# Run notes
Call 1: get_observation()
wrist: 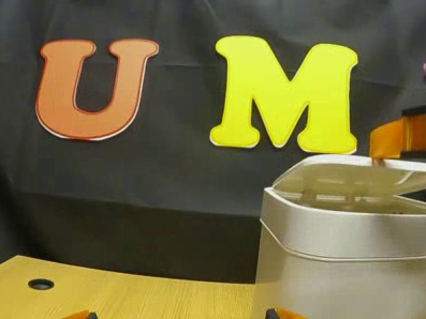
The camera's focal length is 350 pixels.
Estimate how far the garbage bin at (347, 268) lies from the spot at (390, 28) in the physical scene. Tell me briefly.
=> Looks like 75.5cm.
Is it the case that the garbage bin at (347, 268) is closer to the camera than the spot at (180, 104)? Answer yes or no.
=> yes
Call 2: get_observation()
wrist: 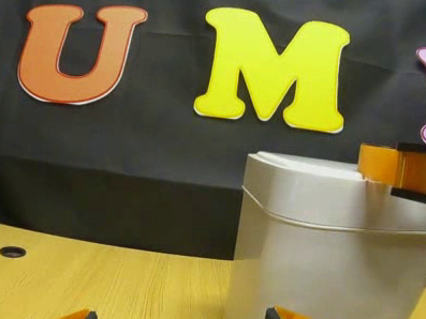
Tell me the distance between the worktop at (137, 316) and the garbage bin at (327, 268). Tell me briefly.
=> Close to 28.2cm.
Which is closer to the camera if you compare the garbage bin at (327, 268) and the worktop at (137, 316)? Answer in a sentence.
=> That's the garbage bin.
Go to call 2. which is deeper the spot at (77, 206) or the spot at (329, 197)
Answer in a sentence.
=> The farther one is the spot at (77, 206).
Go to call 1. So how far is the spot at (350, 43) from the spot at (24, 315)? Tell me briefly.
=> Around 88.0cm.
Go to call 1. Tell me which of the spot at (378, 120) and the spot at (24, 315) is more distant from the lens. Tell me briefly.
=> The spot at (378, 120), by depth.
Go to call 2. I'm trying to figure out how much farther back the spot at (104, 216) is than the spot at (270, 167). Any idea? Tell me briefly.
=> By about 40.5cm.
